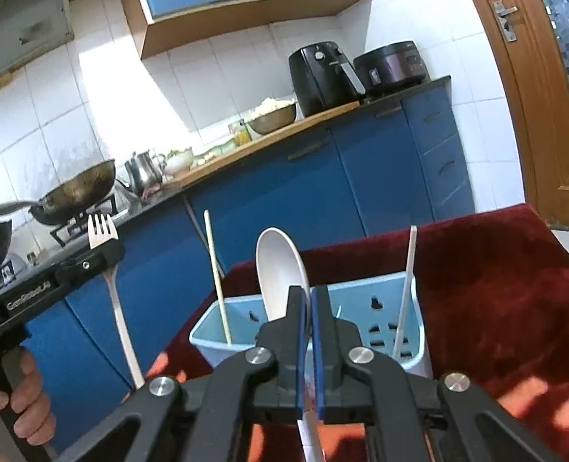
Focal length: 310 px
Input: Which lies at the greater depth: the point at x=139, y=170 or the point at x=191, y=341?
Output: The point at x=139, y=170
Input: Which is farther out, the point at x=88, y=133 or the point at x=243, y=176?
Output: The point at x=88, y=133
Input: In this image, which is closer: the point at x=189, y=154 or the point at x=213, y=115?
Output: The point at x=189, y=154
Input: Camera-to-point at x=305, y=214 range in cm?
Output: 87 cm
